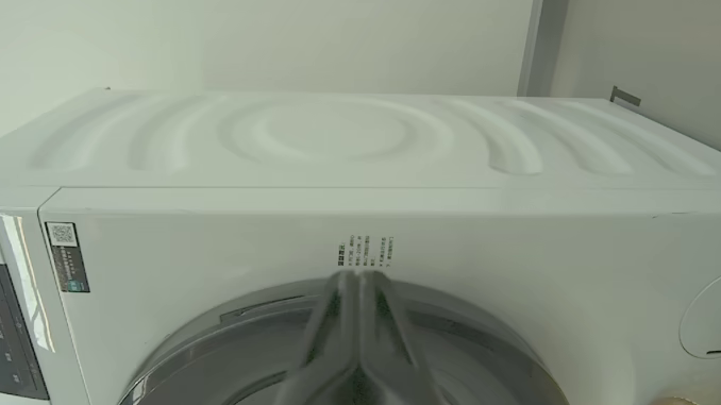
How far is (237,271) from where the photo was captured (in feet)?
1.315

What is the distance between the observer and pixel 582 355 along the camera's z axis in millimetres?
452

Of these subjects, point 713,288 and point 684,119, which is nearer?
point 713,288

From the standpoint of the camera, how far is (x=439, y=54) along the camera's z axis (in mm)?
941

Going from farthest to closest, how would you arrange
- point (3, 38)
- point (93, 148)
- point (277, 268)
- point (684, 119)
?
1. point (3, 38)
2. point (684, 119)
3. point (93, 148)
4. point (277, 268)

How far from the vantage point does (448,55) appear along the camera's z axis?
941 millimetres

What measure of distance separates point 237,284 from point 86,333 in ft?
0.443

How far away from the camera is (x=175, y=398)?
1.340 feet

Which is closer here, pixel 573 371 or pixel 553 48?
pixel 573 371

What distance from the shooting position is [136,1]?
0.873 m

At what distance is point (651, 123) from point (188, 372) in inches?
24.09

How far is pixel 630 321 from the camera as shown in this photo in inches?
17.47

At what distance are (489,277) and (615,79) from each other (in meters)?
0.524

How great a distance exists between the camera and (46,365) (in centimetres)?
42.6

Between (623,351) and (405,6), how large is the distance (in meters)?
0.657

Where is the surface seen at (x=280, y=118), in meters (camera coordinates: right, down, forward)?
(-0.094, -0.098, 0.625)

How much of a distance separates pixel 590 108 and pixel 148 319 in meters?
0.611

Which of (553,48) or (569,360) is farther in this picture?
(553,48)

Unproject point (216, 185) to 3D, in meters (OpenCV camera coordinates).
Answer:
(-0.114, -0.014, 0.417)

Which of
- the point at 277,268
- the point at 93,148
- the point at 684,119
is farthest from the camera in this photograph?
the point at 684,119

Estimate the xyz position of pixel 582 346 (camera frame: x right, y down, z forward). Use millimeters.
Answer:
(194, 124, 449)

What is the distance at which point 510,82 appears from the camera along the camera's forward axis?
969 mm

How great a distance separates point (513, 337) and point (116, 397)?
34.7cm
